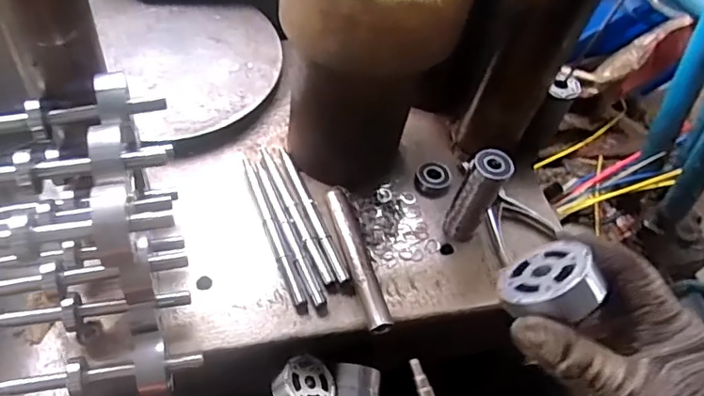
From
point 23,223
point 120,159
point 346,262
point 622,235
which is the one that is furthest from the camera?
point 622,235

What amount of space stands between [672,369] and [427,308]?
20.5 cm

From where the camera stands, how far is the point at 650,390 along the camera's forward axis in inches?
11.98

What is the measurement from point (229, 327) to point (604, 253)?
0.278 metres

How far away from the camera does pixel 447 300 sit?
49.9 centimetres

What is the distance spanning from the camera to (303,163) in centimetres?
56.0

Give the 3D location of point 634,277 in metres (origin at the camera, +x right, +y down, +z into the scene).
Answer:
(0.153, 0.045, 0.333)

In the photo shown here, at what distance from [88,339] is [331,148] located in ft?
0.919

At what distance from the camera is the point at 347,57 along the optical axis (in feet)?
1.411

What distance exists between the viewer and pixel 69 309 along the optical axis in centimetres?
39.8

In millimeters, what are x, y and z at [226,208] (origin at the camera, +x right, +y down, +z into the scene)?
(-121, 10, 520)

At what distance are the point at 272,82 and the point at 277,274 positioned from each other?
0.747 feet

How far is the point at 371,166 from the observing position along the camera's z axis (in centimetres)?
57.7

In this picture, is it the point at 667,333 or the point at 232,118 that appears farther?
the point at 232,118

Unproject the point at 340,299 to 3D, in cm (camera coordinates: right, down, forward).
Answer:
(-1.2, 8.8, 48.1)

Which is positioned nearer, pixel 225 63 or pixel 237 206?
pixel 237 206

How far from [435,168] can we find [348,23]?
21.5 cm

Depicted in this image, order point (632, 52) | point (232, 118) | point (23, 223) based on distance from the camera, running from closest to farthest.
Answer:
point (23, 223) → point (232, 118) → point (632, 52)

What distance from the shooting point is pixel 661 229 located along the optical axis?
647 mm

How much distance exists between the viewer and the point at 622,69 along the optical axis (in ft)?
2.433

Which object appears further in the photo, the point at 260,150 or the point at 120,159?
the point at 260,150

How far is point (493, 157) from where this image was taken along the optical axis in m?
0.486

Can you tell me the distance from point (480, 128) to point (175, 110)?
0.307m
